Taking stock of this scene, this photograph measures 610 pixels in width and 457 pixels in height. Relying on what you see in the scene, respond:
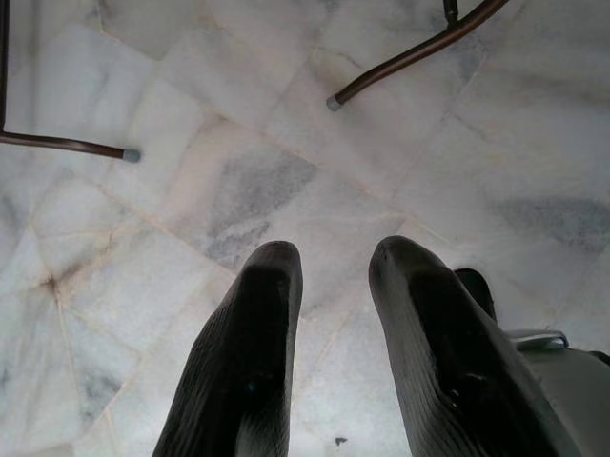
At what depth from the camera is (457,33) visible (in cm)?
53.6

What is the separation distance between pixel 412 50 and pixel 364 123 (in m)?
0.163

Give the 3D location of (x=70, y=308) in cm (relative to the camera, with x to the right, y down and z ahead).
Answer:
(-50.3, 16.6, 81.4)

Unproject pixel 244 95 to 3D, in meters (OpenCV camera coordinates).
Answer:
(-0.130, -0.273, 0.785)

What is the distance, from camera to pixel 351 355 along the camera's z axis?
0.669 meters

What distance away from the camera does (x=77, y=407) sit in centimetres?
78.3

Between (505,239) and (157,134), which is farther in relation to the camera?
(157,134)

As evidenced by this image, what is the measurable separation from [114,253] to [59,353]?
0.785 feet

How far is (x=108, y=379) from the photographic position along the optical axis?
2.544ft

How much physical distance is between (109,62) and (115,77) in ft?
0.141

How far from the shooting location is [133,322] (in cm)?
77.7

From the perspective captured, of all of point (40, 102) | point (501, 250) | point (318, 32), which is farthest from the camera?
point (40, 102)

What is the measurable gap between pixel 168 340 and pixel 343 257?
0.380 metres

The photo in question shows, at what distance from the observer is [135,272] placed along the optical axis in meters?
0.788

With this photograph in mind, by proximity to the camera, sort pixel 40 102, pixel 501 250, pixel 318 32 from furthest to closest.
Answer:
pixel 40 102 → pixel 318 32 → pixel 501 250

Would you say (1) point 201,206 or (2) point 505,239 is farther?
(1) point 201,206

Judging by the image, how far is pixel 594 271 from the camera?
0.612 meters

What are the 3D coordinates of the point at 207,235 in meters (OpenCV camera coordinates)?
(-0.198, 0.011, 0.760)

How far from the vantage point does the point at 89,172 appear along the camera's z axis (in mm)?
845

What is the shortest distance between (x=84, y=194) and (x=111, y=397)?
1.405 ft

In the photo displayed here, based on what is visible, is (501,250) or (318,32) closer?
(501,250)

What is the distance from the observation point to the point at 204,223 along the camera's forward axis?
2.510 ft

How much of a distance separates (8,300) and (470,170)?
99.1 cm
